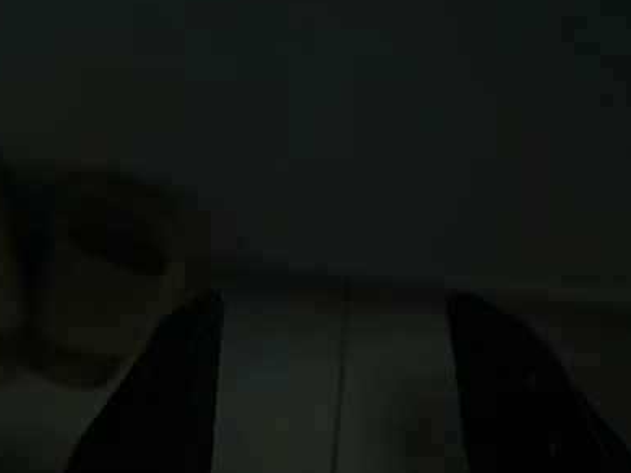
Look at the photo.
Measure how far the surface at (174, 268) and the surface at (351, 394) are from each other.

26.8 centimeters

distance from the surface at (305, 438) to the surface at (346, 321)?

12.6 centimeters

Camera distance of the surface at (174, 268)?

49.4 centimeters

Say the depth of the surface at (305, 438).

65.4 centimeters

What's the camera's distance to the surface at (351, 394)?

67.2 centimeters

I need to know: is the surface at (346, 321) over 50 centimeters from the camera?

Yep

